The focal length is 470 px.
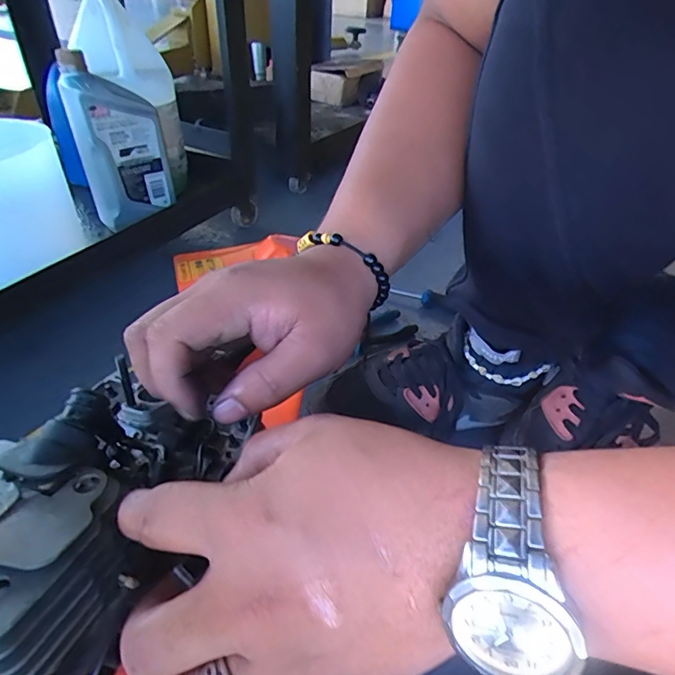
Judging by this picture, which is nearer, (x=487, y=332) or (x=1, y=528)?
(x=1, y=528)

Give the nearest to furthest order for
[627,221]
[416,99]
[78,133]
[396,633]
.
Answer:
[396,633] < [627,221] < [416,99] < [78,133]

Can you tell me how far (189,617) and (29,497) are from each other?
0.307 feet

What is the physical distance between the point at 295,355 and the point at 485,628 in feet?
0.436

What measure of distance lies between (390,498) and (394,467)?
1.1 centimetres

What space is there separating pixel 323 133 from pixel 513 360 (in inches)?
36.31

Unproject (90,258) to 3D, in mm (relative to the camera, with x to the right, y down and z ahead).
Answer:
(-296, -95, 570)

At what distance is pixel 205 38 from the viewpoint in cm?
173.2

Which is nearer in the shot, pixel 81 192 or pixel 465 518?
pixel 465 518

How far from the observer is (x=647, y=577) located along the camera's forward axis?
0.125 metres

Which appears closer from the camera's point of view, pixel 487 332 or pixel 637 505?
pixel 637 505

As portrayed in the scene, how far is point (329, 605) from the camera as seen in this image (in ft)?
0.488

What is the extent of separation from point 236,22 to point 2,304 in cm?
50.0

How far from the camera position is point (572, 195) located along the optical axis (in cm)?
23.8

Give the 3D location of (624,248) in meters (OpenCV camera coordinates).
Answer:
(0.149, -0.047, 0.248)

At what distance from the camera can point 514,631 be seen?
0.455 feet

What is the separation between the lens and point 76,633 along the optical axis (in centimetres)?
18.2

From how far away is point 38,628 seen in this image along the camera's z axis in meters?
0.169

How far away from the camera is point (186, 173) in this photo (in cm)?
77.6

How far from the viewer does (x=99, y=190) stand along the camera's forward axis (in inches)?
24.91

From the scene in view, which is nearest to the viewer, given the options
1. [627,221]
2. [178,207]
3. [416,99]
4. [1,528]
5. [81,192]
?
[1,528]

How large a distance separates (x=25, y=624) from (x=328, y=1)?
162.8 centimetres

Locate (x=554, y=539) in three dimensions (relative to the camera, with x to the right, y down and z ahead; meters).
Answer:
(0.063, 0.059, 0.138)
